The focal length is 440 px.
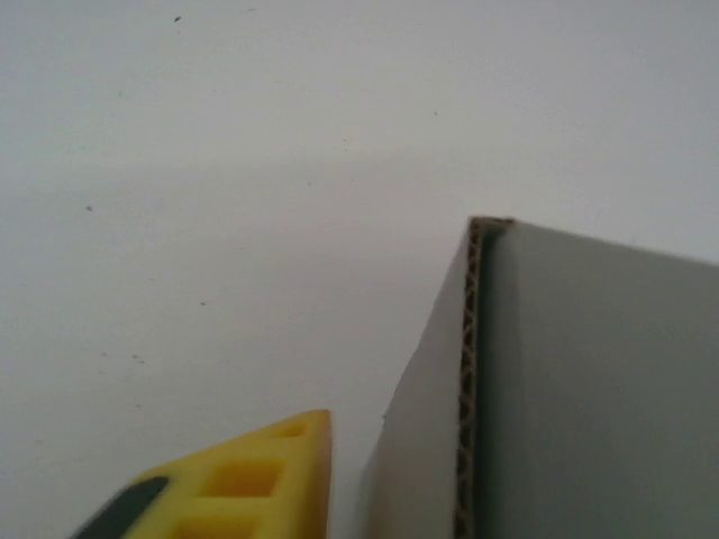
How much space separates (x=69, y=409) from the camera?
131 millimetres

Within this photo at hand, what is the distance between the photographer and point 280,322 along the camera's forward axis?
15.5 centimetres

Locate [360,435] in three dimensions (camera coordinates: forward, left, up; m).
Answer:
(0.137, -0.001, -0.051)

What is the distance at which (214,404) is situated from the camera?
13.7cm

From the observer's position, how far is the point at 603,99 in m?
0.264

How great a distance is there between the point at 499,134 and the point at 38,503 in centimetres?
23.9

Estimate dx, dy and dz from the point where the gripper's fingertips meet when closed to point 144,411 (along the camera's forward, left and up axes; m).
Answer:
(0.040, 0.066, -0.009)

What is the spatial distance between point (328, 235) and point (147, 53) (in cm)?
15.7

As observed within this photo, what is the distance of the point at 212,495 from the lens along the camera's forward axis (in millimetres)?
62

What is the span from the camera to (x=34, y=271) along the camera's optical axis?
15.6 centimetres

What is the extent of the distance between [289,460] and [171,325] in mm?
97

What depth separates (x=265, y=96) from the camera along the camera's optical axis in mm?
228

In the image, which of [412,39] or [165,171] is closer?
[165,171]

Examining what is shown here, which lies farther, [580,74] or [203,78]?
[580,74]

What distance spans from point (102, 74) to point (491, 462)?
25.3 cm

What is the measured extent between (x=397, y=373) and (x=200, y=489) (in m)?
0.093

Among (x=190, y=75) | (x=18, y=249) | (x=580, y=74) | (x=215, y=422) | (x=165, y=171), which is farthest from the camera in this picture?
(x=580, y=74)

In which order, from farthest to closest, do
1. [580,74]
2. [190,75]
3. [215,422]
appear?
1. [580,74]
2. [190,75]
3. [215,422]

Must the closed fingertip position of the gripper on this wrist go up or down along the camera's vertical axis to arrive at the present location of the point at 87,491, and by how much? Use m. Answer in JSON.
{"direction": "down", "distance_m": 0.026}

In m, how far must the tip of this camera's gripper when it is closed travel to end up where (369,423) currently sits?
0.048

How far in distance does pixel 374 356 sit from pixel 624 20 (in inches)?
13.49

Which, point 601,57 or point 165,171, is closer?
point 165,171

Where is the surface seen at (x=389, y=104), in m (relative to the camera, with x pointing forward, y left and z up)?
(0.235, -0.018, 0.088)

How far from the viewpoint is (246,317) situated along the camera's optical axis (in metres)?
0.155

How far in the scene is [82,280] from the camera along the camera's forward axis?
0.156m

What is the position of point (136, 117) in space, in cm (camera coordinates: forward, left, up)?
(20.8, 10.5, 7.2)

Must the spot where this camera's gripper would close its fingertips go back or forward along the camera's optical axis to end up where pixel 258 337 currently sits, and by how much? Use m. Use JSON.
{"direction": "forward", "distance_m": 0.058}
